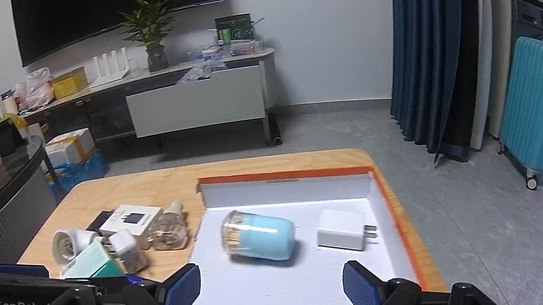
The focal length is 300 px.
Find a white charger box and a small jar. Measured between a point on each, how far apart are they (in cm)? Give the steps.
White charger box: pixel (130, 217), depth ≈ 36.0 cm
Small jar: pixel (252, 235), depth ≈ 28.7 cm
Difference in the image plane ≈ 16.7 cm
Depth difference = 36.0 - 28.7 = 7.3 cm
Total distance = √(difference in the image plane² + depth difference²) = √(16.7² + 7.3²) = 18.2 cm
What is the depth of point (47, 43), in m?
1.215
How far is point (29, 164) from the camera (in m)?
0.536
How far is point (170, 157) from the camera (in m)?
1.424
